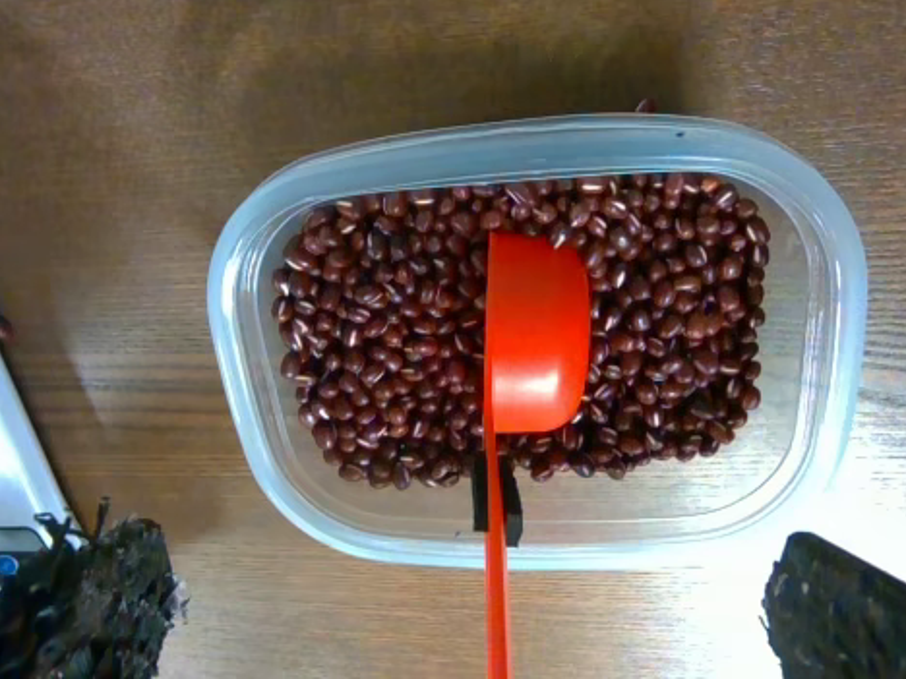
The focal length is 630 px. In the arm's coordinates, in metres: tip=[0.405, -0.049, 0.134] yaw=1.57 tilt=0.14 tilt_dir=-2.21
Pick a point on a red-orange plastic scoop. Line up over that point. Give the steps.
Red-orange plastic scoop: at (537, 314)
Spot straight below the gripper: (511, 364)
Error right in the picture ≈ 0.006 m
Error up in the picture ≈ 0.012 m
Picture right, in the arm's axes = (cos(yaw), sin(yaw)) = (cos(1.57), sin(1.57)) = (0.001, 1.000)
Picture up, in the arm's axes = (-sin(yaw), cos(yaw)) = (-1.000, 0.001)
Move = error right × picture right + error up × picture up = 0.006 × (0.001, 1.000) + 0.012 × (-1.000, 0.001) = (-0.012, 0.006) m
New position = tip + move = (0.405, -0.049) + (-0.012, 0.006) = (0.393, -0.043) m
Length of the move = √((-0.012)² + 0.006²) = 0.013 m
Lined up before the move (within 0.02 m)? 0.013 < 0.02, so yes
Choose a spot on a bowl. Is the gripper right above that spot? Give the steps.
Bowl: at (645, 523)
Spot straight below the gripper: (511, 364)
Error right in the picture ≈ 0.039 m
Error up in the picture ≈ -0.048 m
Picture right, in the arm's axes = (cos(yaw), sin(yaw)) = (cos(1.57), sin(1.57)) = (0.001, 1.000)
Picture up, in the arm's axes = (-sin(yaw), cos(yaw)) = (-1.000, 0.001)
Move = error right × picture right + error up × picture up = 0.039 × (0.001, 1.000) + (-0.048) × (-1.000, 0.001) = (0.048, 0.039) m
New position = tip + move = (0.405, -0.049) + (0.048, 0.039) = (0.453, -0.010) m
Length of the move = √(0.048² + 0.039²) = 0.062 m
Lined up (within 0.02 m)? 0.062 ≥ 0.02, so no
